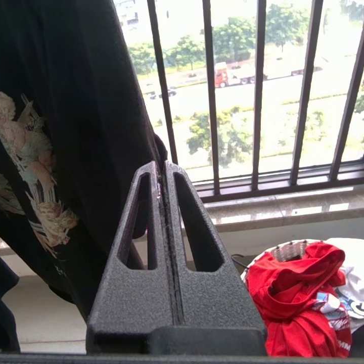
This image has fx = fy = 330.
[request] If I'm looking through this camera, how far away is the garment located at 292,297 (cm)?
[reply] 83.4 centimetres
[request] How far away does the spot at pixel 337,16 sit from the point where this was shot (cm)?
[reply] 86.8 centimetres
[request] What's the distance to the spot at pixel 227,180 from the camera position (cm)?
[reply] 120.9 centimetres
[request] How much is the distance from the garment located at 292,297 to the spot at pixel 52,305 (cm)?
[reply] 93.5 centimetres
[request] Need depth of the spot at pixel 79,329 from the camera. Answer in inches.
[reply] 47.2 inches
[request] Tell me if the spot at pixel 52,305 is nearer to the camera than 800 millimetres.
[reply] Nope
